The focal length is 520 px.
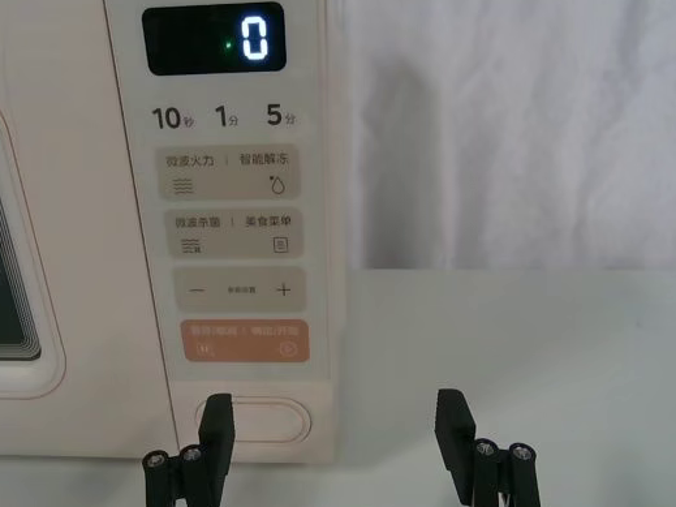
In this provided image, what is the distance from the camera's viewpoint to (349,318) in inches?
16.54

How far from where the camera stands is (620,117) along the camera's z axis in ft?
1.697

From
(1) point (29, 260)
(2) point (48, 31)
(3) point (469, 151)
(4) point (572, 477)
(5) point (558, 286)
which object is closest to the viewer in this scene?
(2) point (48, 31)

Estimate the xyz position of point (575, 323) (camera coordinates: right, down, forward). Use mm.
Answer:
(185, 55, 413)

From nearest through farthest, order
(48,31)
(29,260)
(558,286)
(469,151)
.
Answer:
(48,31) → (29,260) → (558,286) → (469,151)

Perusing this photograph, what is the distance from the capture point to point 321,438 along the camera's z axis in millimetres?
260

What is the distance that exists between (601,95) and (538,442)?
0.366 metres

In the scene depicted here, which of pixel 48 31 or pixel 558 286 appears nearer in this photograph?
pixel 48 31

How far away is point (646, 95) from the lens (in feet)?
1.665

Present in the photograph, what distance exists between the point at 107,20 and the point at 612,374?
36.2 cm

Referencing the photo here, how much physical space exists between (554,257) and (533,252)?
24 mm

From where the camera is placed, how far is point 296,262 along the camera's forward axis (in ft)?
0.719

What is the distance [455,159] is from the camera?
541 millimetres

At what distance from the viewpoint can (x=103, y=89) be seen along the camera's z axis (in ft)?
0.626

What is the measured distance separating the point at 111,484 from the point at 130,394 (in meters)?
0.059

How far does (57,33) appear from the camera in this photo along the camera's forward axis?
0.599ft

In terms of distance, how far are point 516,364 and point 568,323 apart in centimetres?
7.7

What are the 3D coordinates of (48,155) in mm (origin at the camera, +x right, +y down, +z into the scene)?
(-119, -40, 203)

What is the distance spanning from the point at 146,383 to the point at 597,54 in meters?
0.494

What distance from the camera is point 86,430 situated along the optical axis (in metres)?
0.261

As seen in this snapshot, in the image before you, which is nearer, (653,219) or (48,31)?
(48,31)

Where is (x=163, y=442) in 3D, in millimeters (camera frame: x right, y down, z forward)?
(-90, 97, 261)

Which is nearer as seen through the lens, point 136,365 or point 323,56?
point 323,56
